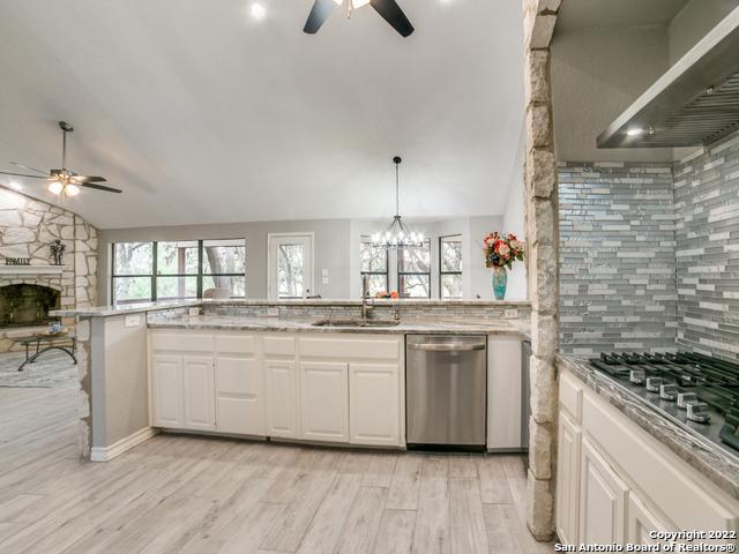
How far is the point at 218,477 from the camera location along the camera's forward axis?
2230mm

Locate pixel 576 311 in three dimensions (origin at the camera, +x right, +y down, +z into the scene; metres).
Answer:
(0.92, 0.15, 1.60)

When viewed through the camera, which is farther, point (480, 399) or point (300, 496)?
point (480, 399)

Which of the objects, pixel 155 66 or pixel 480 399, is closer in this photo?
pixel 480 399

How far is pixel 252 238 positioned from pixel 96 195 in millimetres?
2763

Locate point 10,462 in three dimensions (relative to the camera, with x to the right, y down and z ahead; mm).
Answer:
(-2416, 1249, 2438)

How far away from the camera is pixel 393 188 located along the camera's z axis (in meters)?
5.84

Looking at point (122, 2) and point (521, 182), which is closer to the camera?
point (122, 2)

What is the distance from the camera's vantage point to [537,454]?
165cm

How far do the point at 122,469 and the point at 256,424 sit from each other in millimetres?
846

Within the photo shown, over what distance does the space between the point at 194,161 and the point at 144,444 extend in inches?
161

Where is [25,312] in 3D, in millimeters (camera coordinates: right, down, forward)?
(-6506, 667, 6852)

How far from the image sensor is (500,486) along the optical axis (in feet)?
6.92

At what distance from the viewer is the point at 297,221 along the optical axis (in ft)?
22.6

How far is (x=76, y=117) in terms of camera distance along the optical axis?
469 cm

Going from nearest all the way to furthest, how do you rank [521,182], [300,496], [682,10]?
[682,10], [300,496], [521,182]

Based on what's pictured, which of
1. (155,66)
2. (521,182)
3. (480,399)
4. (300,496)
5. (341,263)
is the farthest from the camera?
(341,263)

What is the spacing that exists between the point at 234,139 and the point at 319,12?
288 centimetres

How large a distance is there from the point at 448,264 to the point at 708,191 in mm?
5744

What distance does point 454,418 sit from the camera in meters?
2.45

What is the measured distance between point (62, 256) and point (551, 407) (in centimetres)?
877

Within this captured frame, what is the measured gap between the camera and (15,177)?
6043mm

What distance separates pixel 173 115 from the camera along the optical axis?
454 cm
